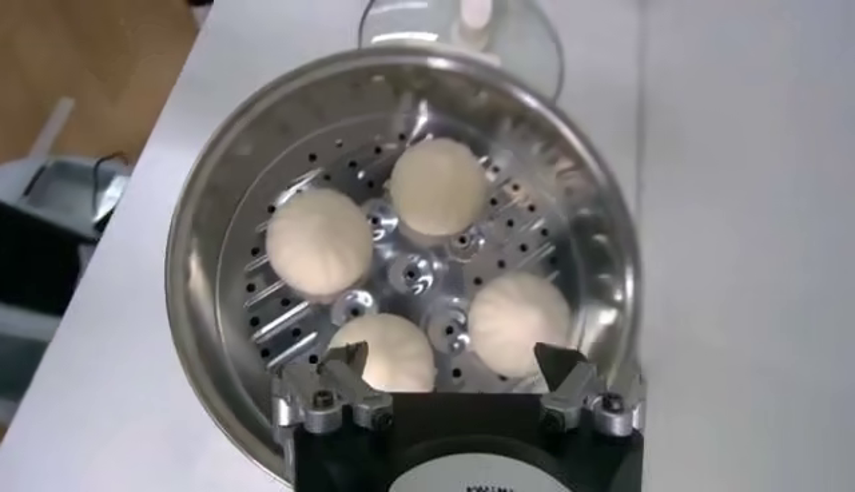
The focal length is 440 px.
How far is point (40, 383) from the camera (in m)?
0.409
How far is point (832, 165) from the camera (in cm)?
63.0
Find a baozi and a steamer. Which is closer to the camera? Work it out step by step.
Baozi: at (437, 186), depth ≈ 33.6 cm
Steamer: at (202, 256), depth ≈ 28.7 cm
Comparison: 28.7 < 33.6
Answer: steamer
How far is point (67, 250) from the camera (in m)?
0.870
